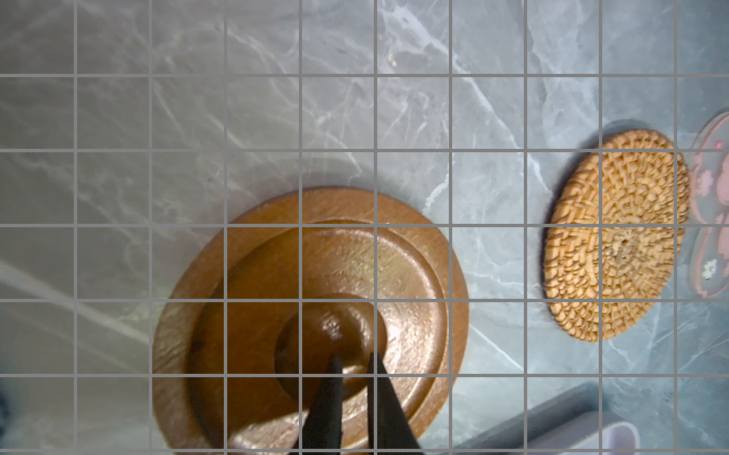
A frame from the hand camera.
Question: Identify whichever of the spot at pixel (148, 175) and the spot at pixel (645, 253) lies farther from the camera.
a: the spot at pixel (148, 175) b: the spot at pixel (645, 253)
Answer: b: the spot at pixel (645, 253)

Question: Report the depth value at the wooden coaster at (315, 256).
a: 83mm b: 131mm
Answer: a: 83mm

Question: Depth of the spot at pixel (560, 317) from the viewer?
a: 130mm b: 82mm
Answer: a: 130mm

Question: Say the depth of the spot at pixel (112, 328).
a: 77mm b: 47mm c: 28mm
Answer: a: 77mm

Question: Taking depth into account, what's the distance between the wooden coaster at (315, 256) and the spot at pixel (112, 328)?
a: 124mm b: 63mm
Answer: b: 63mm

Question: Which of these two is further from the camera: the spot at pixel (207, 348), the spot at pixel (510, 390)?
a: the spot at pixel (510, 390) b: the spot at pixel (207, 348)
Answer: a: the spot at pixel (510, 390)

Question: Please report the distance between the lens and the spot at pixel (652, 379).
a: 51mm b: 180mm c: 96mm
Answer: b: 180mm

